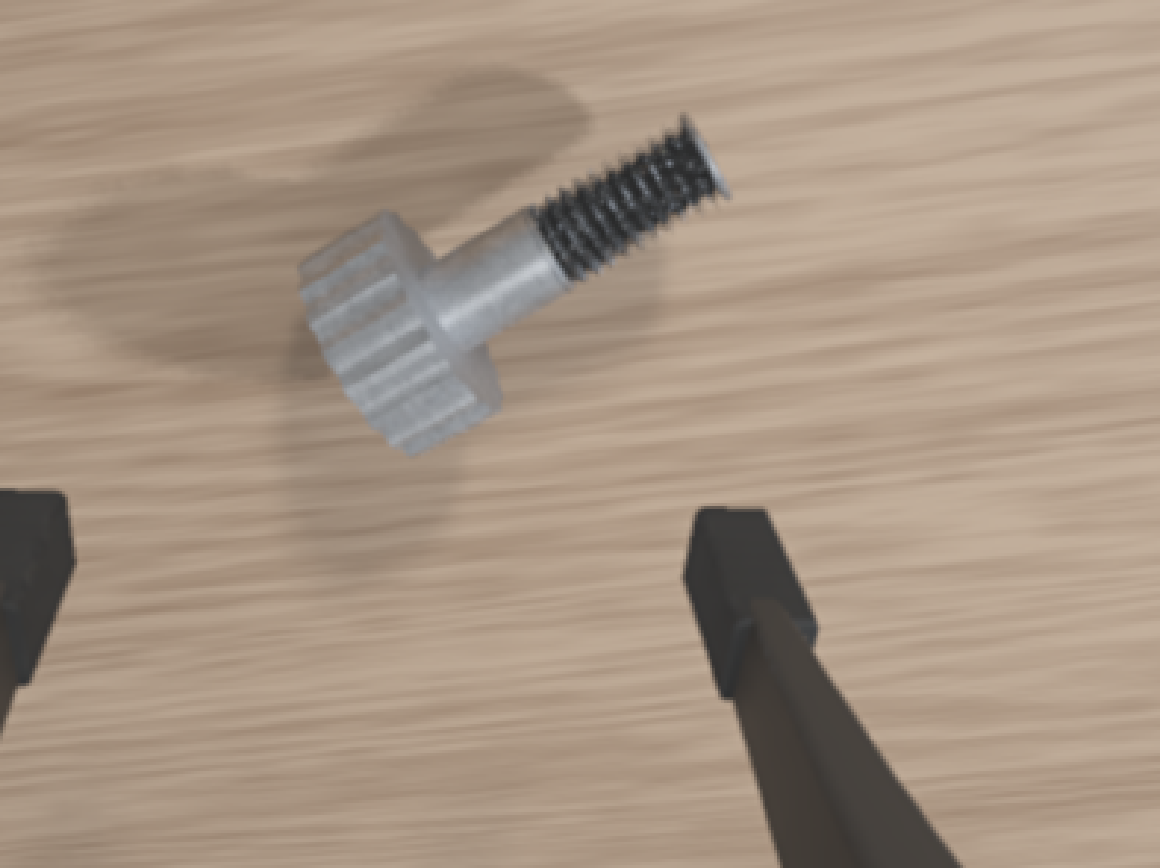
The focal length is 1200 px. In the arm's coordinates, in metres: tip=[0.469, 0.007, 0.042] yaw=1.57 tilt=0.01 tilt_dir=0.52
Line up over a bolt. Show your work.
Bolt: pixel (478, 289)
Spot straight below the gripper: (384, 359)
Offset right in the picture ≈ 0.015 m
Offset up in the picture ≈ 0.007 m
Picture right, in the arm's axes = (cos(yaw), sin(yaw)) = (cos(1.57), sin(1.57)) = (0.001, 1.000)
Picture up, in the arm's axes = (-sin(yaw), cos(yaw)) = (-1.000, 0.001)
Move = offset right × picture right + offset up × picture up = 0.015 × (0.001, 1.000) + 0.007 × (-1.000, 0.001) = (-0.007, 0.015) m
New position = tip + move = (0.469, 0.007) + (-0.007, 0.015) = (0.462, 0.022) m
Distance to move = √((-0.007)² + 0.015²) = 0.017 m
Lined up already (within 0.02 m)? 0.017 < 0.02, so yes
